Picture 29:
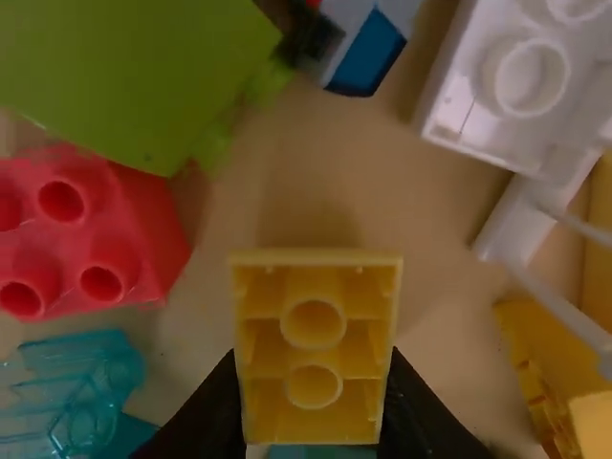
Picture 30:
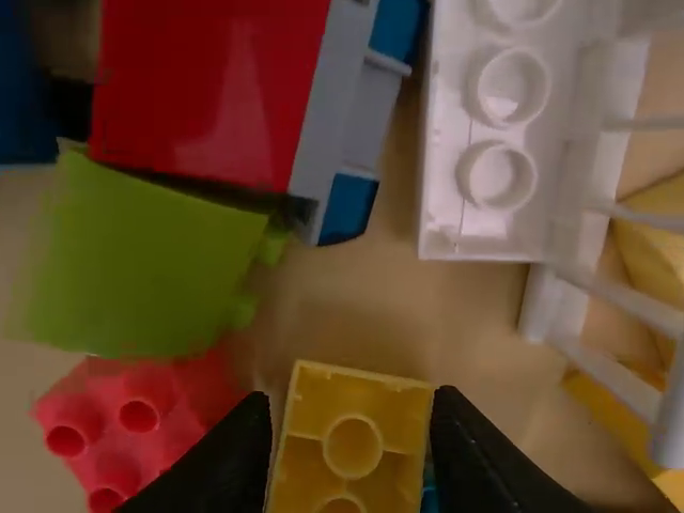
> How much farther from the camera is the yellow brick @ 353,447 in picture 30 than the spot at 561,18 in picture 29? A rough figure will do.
2 cm
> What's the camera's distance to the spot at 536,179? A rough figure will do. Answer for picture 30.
8 cm
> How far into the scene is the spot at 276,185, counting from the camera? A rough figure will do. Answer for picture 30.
7 cm
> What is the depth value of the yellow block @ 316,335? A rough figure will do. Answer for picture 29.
8 cm
